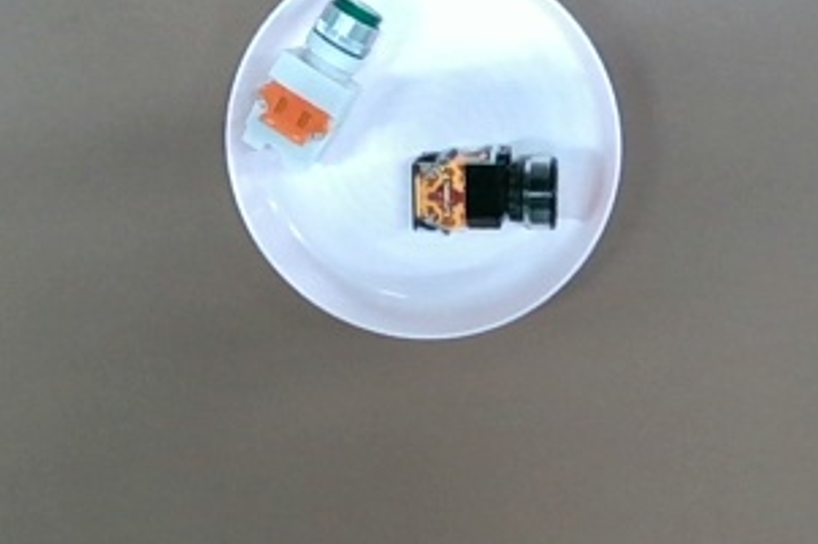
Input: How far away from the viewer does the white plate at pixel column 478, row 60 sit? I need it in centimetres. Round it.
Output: 50 centimetres
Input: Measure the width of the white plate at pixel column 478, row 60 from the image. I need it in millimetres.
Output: 186 millimetres
